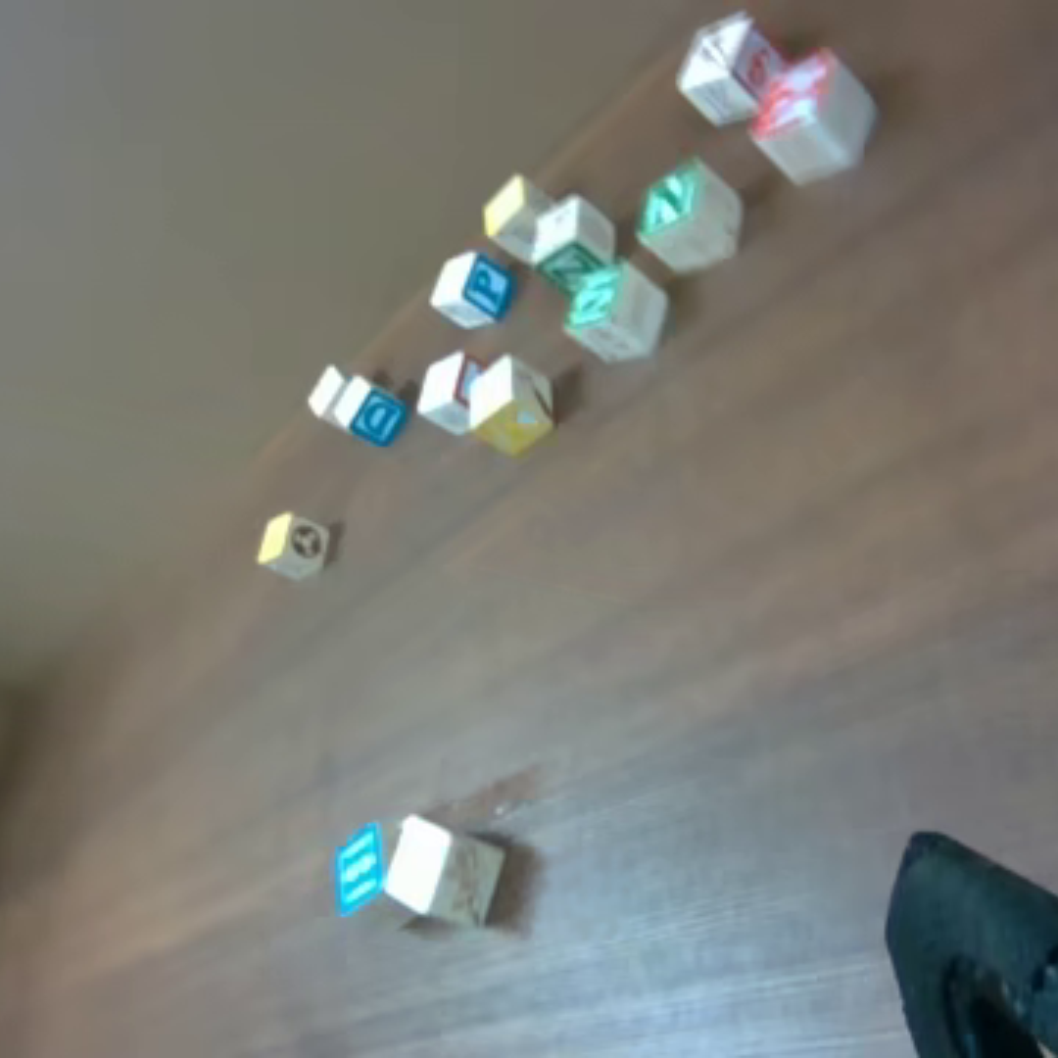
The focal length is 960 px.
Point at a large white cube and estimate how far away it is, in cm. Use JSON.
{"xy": [621, 304], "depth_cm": 41.4}
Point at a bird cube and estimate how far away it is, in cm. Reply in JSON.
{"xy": [815, 119], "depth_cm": 36.0}
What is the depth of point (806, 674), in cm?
29.5
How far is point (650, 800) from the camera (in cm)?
32.3
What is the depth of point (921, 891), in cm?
8.9
